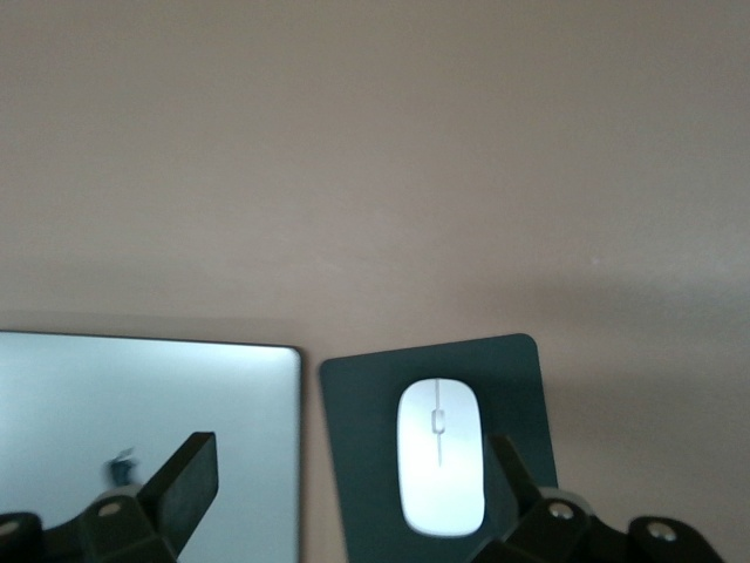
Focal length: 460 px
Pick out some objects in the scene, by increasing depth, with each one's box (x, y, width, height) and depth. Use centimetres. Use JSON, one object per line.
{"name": "white computer mouse", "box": [397, 379, 88, 158], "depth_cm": 30.7}
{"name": "dark green mouse pad", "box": [320, 334, 237, 229], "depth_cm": 33.9}
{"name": "silver laptop", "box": [0, 332, 301, 231], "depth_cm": 37.3}

